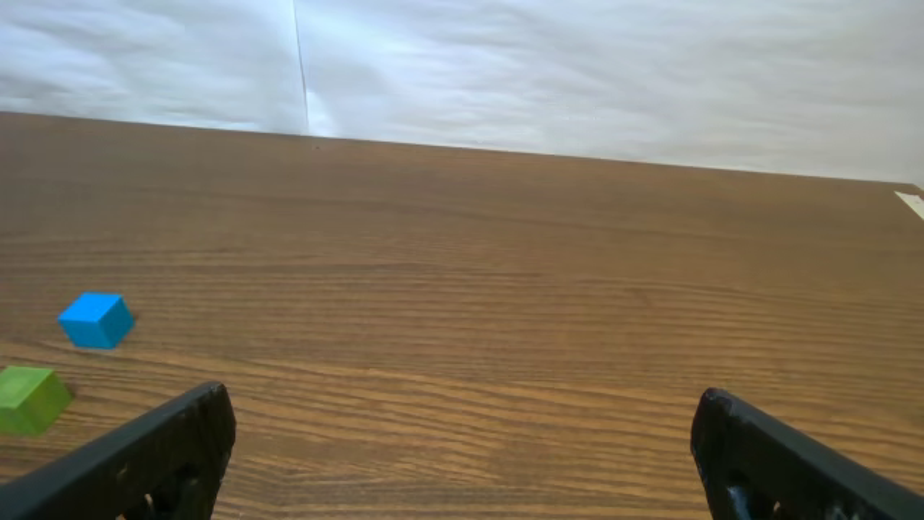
- Check whether the small green cube located at (33, 390) sits less than 40 cm away from the jaw tips. Reply YES or NO.
- YES
- In the photo, does the blue cube located at (97, 322) appear to the left of the hand? Reply YES or NO.
- YES
- Moving forward 8.8 cm along where it's aimed, does the hand stay short of the blue cube located at (97, 322)? Reply YES or NO.
- YES
